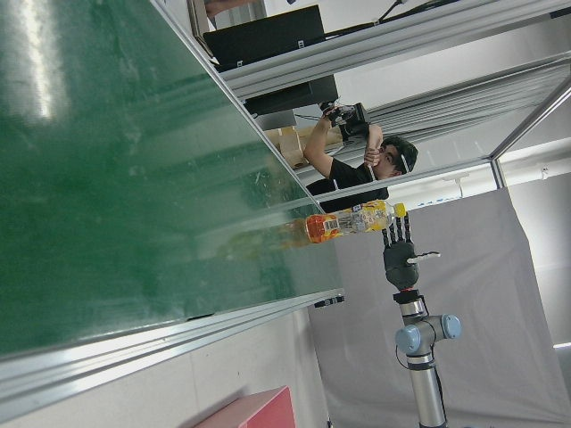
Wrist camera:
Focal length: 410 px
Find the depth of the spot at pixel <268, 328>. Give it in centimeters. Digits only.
114.1
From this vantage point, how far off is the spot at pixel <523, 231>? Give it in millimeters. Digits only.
1630
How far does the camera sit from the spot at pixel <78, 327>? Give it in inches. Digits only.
6.5
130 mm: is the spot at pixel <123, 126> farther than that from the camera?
Yes.
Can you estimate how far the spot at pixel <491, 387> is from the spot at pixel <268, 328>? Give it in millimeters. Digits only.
1007
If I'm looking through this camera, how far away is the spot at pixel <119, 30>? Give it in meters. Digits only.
0.249
